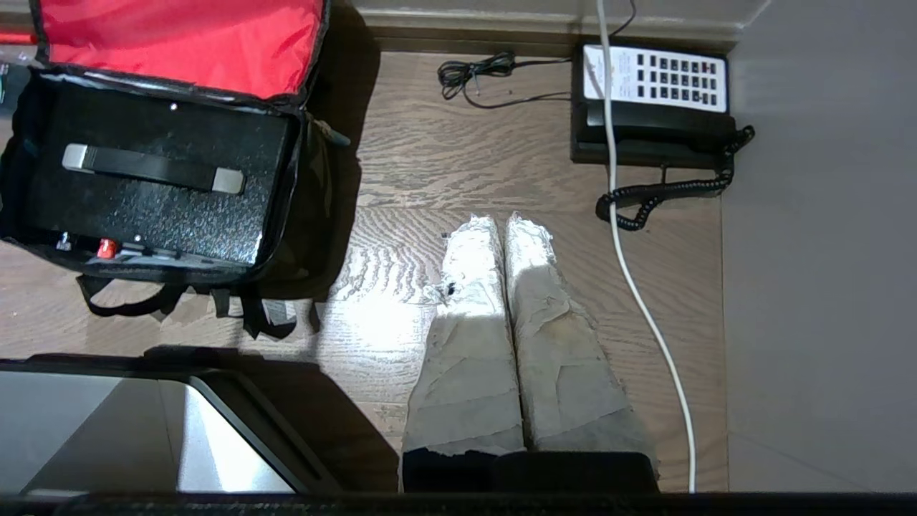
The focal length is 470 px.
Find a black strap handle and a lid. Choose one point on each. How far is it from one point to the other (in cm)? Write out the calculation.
Black strap handle: pixel (163, 299), depth: about 62.5 cm
Lid: pixel (231, 45), depth: about 52.4 cm
Offset in the image plane: about 32.9 cm
Depth offset = 62.5 - 52.4 = 10.1 cm
Distance = sqrt(offset in the image plane^2 + depth offset^2) = sqrt(32.9^2 + 10.1^2) = 34.4 cm
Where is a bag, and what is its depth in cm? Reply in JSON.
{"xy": [167, 178], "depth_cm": 48.8}
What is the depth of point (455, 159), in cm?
66.6
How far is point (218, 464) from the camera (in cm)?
38.3
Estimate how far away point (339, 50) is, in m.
0.683
